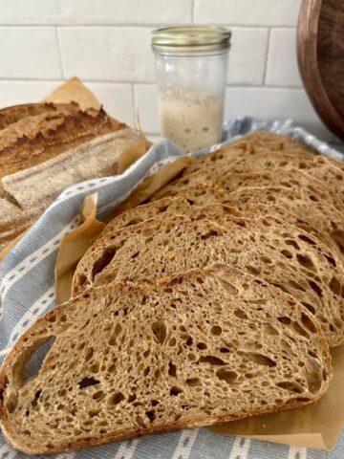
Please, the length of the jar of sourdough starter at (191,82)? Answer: It's about 5.7 inches long.
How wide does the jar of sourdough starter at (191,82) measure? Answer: Somewhere near 3.2 inches.
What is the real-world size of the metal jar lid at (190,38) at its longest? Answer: Around 3.4 inches long.
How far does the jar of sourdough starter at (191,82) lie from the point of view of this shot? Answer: Somewhere near 30.4 inches.
